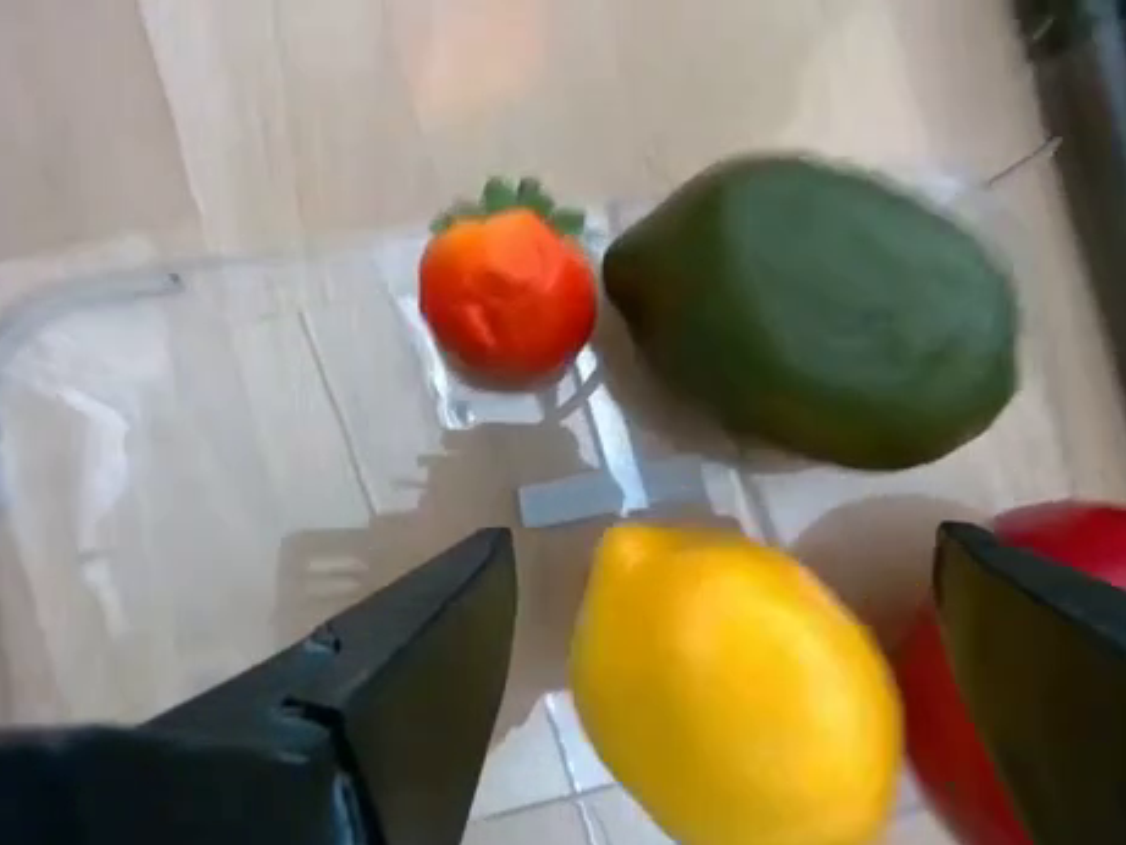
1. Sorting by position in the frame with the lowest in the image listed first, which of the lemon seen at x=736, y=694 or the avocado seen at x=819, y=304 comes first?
the lemon
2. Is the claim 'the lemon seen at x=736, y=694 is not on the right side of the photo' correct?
no
